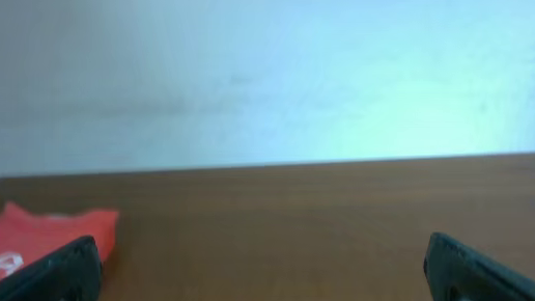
The side offset from the fingertips to the red cloth at pixel [23, 236] works out to 28.9 cm to the left.
The remaining forward travel before the fingers are even with the red cloth at pixel [23, 236] is 23.1 cm.
